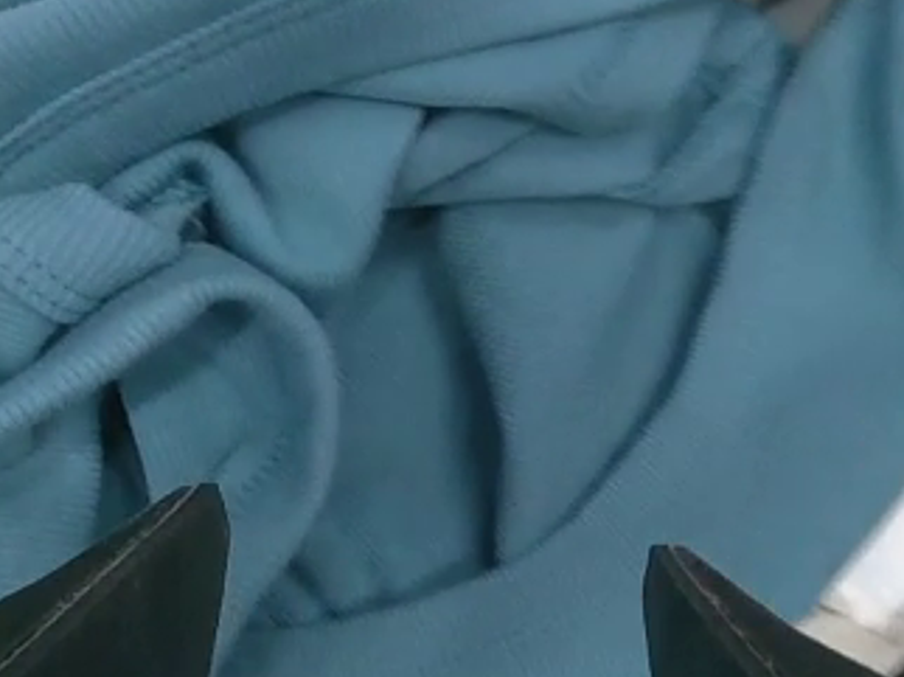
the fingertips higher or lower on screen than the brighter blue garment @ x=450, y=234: Lower.
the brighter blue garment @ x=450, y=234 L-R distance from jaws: Right: 0.3 cm.
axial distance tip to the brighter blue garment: 8.0 cm.
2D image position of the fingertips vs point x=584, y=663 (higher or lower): Higher.
